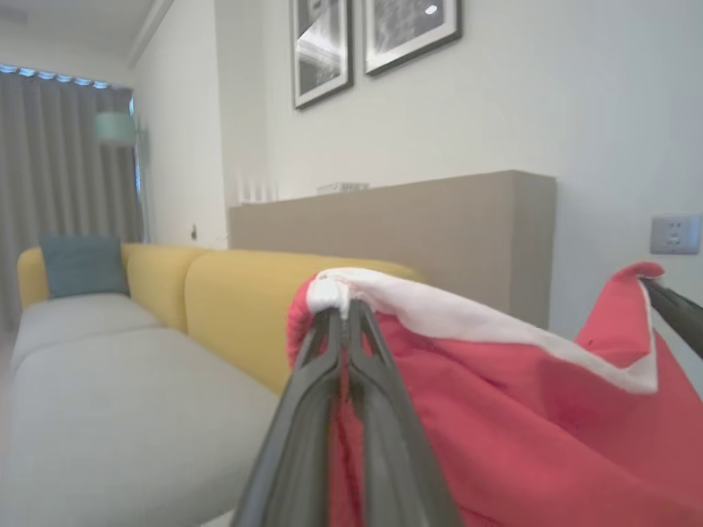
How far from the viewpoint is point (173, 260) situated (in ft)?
5.641

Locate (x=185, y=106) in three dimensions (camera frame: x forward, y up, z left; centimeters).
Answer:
(226.6, 99.8, 105.3)

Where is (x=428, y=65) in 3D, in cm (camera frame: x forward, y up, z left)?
(126.7, 68.6, -26.4)

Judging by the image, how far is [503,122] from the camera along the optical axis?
1.087 m

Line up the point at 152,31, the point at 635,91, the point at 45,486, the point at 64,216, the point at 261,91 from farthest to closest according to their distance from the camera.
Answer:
1. the point at 64,216
2. the point at 152,31
3. the point at 261,91
4. the point at 635,91
5. the point at 45,486

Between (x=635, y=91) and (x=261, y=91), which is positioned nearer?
(x=635, y=91)

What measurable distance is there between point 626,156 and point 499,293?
455mm

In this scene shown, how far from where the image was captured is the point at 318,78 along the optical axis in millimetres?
1655

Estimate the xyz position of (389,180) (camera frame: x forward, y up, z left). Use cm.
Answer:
(142.4, 32.4, -14.7)

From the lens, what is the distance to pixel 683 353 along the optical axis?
31.13 inches

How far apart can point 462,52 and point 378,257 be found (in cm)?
71.3

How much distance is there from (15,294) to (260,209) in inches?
102.12

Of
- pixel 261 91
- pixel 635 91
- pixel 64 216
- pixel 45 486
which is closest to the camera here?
pixel 45 486

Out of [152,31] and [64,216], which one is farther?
[64,216]

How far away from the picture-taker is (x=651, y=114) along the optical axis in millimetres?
829

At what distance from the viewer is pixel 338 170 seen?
64.62 inches

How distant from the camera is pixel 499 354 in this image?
11.8 centimetres

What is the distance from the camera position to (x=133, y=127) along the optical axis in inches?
113.03

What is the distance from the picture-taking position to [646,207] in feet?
2.773

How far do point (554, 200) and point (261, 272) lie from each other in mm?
852

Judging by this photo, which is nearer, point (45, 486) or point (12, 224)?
point (45, 486)

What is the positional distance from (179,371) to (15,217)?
289.7 cm

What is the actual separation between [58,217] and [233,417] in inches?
126.55
